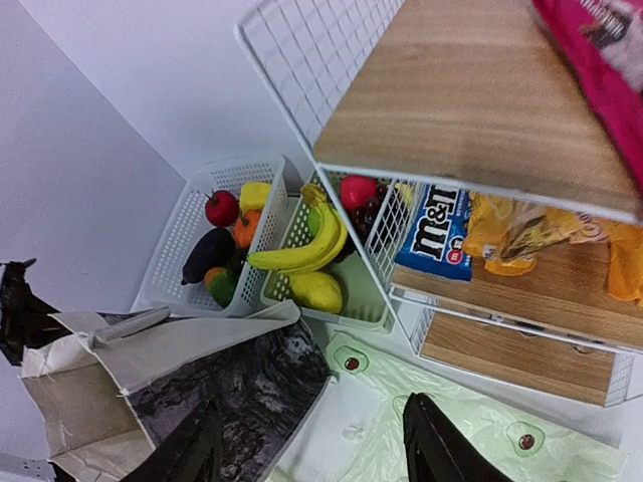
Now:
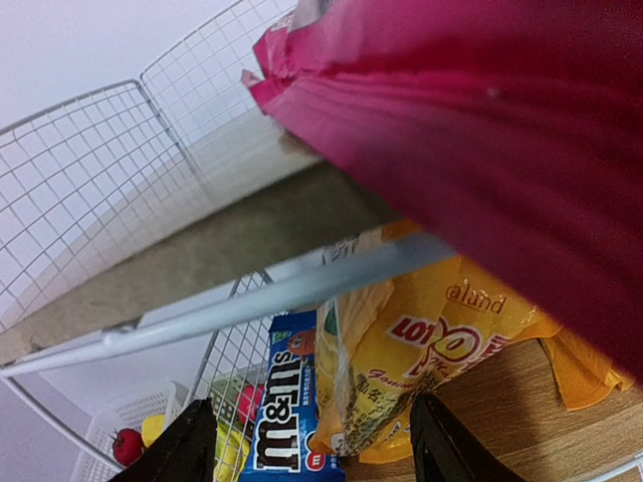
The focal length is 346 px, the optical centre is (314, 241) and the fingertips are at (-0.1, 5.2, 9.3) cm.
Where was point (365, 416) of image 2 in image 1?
[533, 243]
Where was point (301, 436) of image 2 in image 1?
[449, 236]
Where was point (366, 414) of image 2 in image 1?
[535, 242]
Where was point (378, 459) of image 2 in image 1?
[494, 270]
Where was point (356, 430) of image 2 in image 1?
[517, 248]
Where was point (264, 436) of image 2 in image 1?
[422, 229]
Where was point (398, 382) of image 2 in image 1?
[562, 234]
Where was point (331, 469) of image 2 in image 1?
[463, 266]
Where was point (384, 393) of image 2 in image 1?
[551, 236]
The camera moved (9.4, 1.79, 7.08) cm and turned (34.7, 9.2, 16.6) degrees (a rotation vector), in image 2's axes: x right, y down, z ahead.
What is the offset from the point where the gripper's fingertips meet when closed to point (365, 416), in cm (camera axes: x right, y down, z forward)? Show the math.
Match in image 1: (533, 243)
Lens distortion: too large to triangulate
Estimated depth: about 10.4 cm
Right of the camera: about 1.7 cm
Down from the camera: about 5.8 cm
From the fingertips = (right, down, depth) - fingertips = (1.7, 5.8, 10.4) - (-0.1, 5.2, 9.3) = (1.8, 0.6, 1.1) cm
Between the fingers? maybe
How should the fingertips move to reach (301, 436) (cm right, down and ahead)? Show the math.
Match in image 1: (449, 236)
Lens distortion: too large to triangulate
Estimated depth: about 17.6 cm
Right of the camera: about -0.7 cm
Down from the camera: about 11.1 cm
From the fingertips = (right, down, depth) - fingertips = (-0.7, 11.1, 17.6) - (-0.1, 5.2, 9.3) = (-0.6, 5.9, 8.3) cm
Between the fingers? no
